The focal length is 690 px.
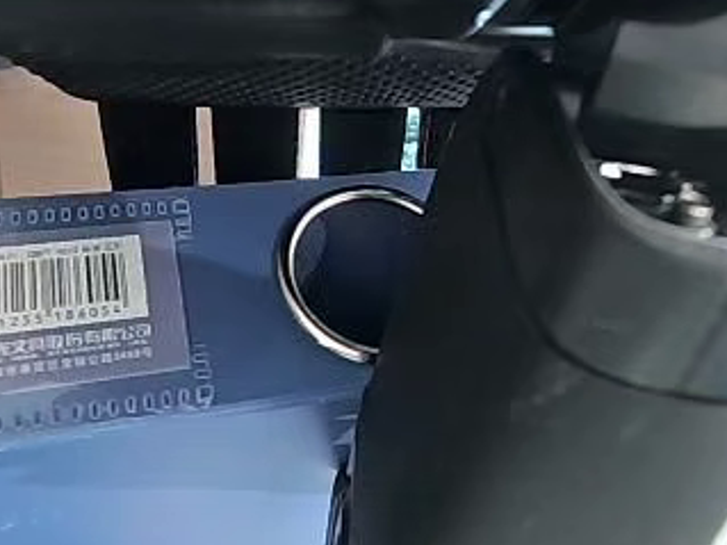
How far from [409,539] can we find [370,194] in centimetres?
5.0

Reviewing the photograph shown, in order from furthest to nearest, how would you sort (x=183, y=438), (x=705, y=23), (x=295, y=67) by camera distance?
(x=183, y=438) → (x=295, y=67) → (x=705, y=23)

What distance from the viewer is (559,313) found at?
65mm

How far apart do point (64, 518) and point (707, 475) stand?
3.69 inches

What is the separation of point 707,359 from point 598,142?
0.070ft

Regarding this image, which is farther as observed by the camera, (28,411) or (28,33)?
(28,411)

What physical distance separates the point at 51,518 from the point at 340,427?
50 mm

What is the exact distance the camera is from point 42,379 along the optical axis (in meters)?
0.100

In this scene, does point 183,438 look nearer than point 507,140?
No

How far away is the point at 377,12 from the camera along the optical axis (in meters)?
0.059

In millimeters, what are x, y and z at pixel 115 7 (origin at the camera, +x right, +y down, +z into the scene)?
(-22, -23, 58)

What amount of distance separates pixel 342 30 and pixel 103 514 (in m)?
0.090

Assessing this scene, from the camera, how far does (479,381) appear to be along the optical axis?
74 millimetres

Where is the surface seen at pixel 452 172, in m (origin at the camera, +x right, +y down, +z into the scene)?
(0.009, -0.011, 0.075)

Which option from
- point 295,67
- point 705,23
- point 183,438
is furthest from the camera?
point 183,438

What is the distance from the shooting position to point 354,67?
3.41 inches

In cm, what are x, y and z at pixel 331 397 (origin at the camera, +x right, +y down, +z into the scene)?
(-0.5, 1.8, 10.2)

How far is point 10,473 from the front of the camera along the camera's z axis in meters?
0.102

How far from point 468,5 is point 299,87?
3.7 centimetres

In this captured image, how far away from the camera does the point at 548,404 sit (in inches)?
2.76

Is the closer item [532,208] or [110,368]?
[532,208]

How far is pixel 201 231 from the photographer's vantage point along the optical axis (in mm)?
110

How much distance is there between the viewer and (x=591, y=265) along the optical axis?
62 mm
